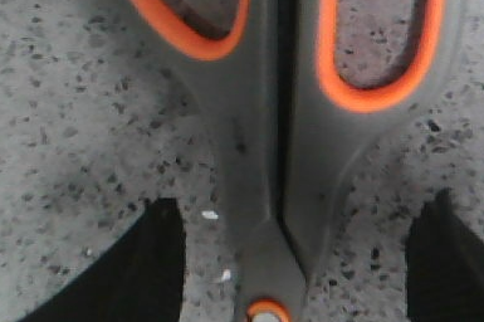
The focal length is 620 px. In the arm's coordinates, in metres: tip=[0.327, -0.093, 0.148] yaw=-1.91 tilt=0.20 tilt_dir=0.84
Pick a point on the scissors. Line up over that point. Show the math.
Scissors: pixel (283, 176)
Going straight down, the gripper lands at: (313, 197)
Error right in the picture ~ -0.007 m
Error up in the picture ~ 0.003 m
Picture right, in the arm's axes = (cos(yaw), sin(yaw)) = (cos(-1.91), sin(-1.91)) = (-0.333, -0.943)
Picture up, in the arm's axes = (-sin(yaw), cos(yaw)) = (0.943, -0.333)
Move = error right * picture right + error up * picture up = -0.007 * (-0.333, -0.943) + 0.003 * (0.943, -0.333) = (0.005, 0.006) m
Target = tip + move = (0.327, -0.093) + (0.005, 0.006) = (0.332, -0.087) m
Distance to move = sqrt(0.005**2 + 0.006**2) = 0.008 m
Lined up already (within 0.02 m)? 0.008 < 0.02, so yes
